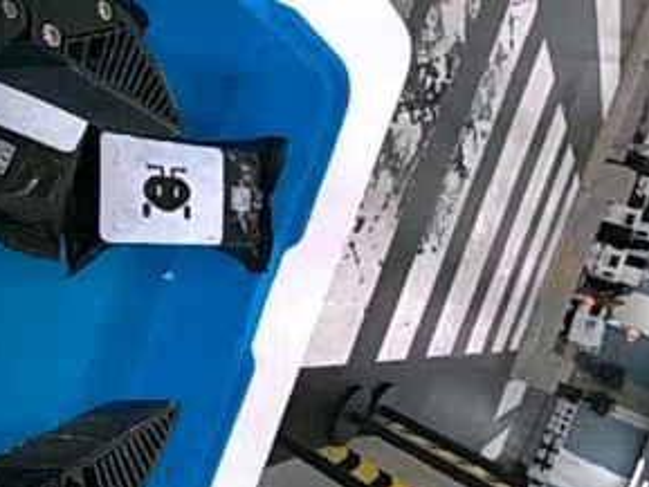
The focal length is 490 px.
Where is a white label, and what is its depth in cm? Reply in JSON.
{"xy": [160, 176], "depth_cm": 25.4}
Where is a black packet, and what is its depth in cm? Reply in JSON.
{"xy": [12, 173], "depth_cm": 20.9}
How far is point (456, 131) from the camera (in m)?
2.490
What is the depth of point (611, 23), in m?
4.562
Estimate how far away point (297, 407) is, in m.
2.081
